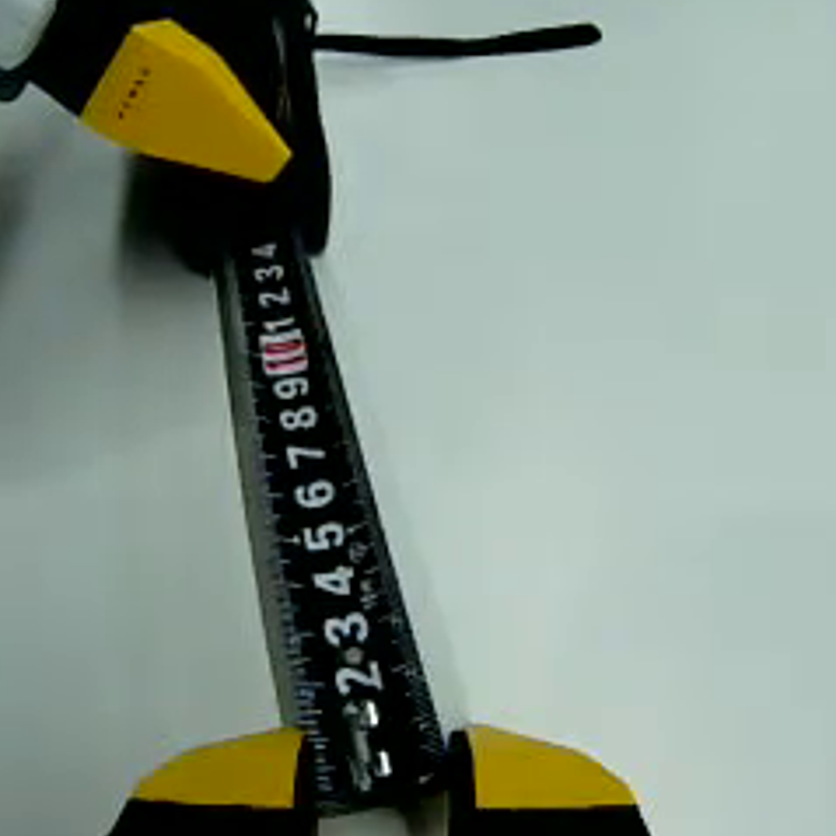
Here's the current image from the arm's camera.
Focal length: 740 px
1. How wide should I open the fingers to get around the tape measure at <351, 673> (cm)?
2.5
